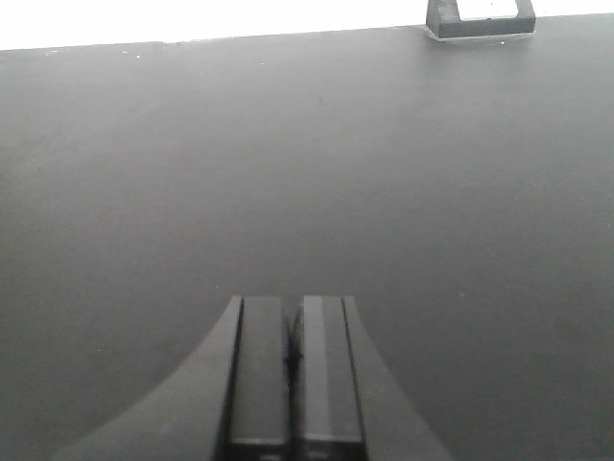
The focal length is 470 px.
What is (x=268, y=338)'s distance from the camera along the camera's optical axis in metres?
0.100

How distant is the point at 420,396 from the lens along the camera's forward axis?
240 millimetres

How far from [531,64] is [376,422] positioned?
2.191 feet

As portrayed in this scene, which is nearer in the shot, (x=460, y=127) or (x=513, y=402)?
(x=513, y=402)

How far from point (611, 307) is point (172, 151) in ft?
1.294

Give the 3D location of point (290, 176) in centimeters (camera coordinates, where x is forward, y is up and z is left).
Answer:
(43.3, 3.0, 0.5)

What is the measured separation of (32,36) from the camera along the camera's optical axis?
89.3cm

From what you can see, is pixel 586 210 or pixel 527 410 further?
pixel 586 210

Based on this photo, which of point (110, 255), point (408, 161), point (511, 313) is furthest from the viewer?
point (408, 161)

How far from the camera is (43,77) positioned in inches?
28.26

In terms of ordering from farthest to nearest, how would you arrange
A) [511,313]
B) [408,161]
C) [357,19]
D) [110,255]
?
[357,19] > [408,161] > [110,255] > [511,313]

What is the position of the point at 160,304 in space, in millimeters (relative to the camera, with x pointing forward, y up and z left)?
(306, -61, 87)

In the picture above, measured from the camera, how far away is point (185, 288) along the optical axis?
0.317 metres

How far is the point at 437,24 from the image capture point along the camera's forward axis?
756 mm

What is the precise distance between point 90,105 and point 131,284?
0.369 metres

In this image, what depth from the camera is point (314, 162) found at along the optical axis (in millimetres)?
450

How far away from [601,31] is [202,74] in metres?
0.625

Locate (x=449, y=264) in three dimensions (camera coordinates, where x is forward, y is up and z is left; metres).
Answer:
(0.321, -0.037, -0.104)

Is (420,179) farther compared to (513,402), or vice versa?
(420,179)

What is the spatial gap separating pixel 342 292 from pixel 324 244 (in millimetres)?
52

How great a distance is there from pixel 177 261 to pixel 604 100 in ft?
1.597

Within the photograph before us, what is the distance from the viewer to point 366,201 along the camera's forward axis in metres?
0.391

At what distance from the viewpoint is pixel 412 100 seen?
1.817ft
